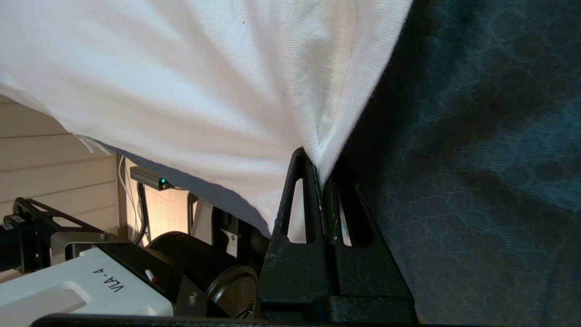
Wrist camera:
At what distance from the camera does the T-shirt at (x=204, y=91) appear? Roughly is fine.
~16 centimeters

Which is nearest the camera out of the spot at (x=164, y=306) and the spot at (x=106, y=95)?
the spot at (x=106, y=95)

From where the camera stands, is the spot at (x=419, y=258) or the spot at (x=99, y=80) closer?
the spot at (x=419, y=258)

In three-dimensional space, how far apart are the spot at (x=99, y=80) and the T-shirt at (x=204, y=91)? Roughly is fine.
~12 centimeters

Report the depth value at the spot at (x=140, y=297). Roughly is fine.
~33 centimeters

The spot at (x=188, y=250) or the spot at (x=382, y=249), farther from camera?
the spot at (x=188, y=250)

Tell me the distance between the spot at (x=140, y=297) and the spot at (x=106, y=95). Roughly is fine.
~24 centimeters

